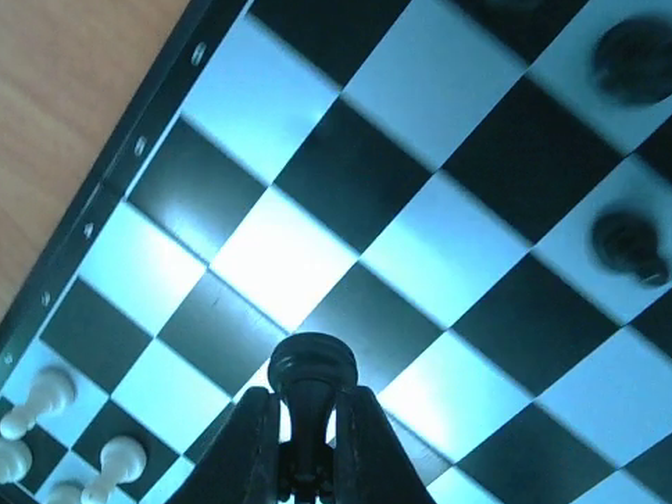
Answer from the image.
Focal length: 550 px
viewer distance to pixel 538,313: 14.8 cm
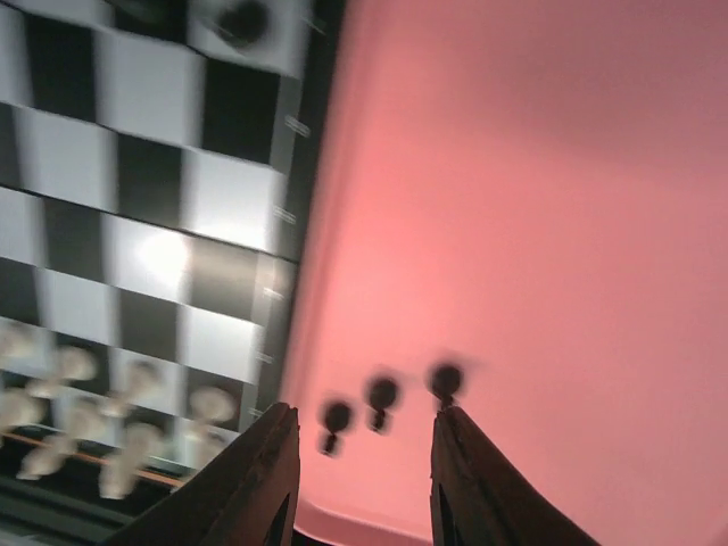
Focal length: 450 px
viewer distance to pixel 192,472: 22.5 cm
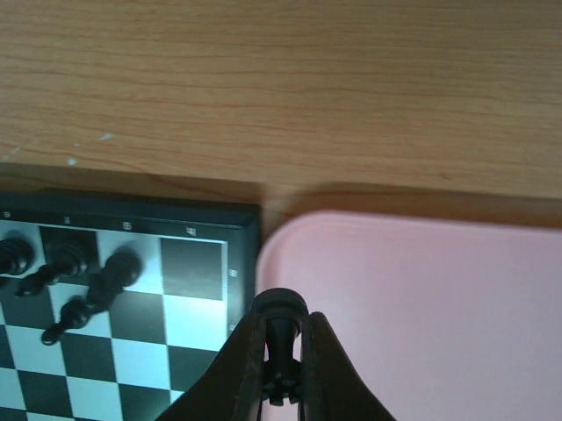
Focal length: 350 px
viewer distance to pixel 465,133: 14.9 cm
